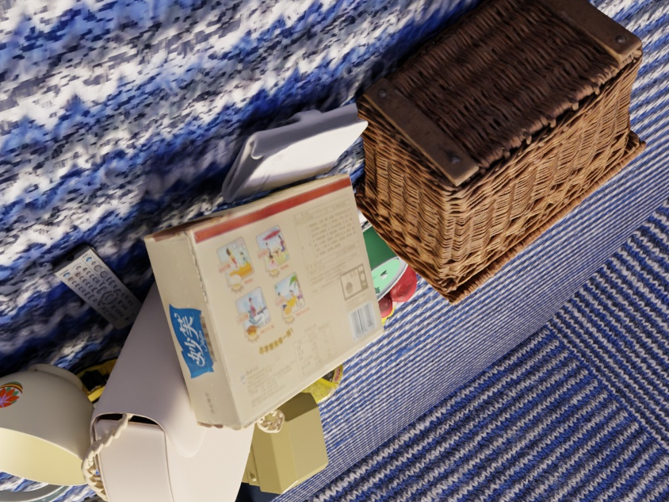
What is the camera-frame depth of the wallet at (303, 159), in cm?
58.7
